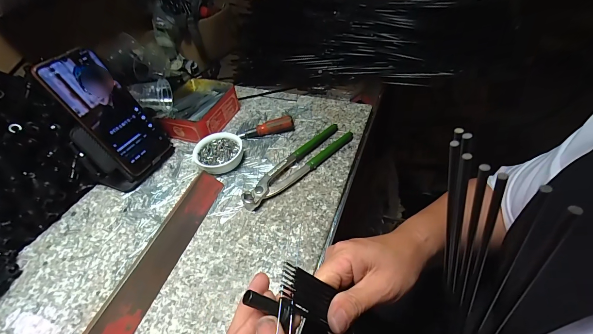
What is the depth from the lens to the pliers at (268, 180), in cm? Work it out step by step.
Opposite edges: (246, 208), (348, 131)
True span parallel to the image plane ≈ 18.5 cm
Span in the image = √((348 - 246)² + (208 - 131)²) = 128 px
Focal length ≈ 280 px
Distance = focal length × true span / span in the image = 280 × 18.5 / 128 = 40.5 cm
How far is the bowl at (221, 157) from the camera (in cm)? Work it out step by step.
Opposite edges: (192, 153), (243, 153)
True span parallel to the image plane ≈ 7.7 cm
Span in the image = 243 - 192 = 51 px
Distance = focal length × true span / span in the image = 280 × 7.7 / 51 = 42.3 cm
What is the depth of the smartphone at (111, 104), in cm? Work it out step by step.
Opposite edges: (55, 57), (156, 163)
True span parallel to the image plane ≈ 19.9 cm
Span in the image = √((156 - 55)² + (163 - 57)²) = 146 px
Distance = focal length × true span / span in the image = 280 × 19.9 / 146 = 38.2 cm
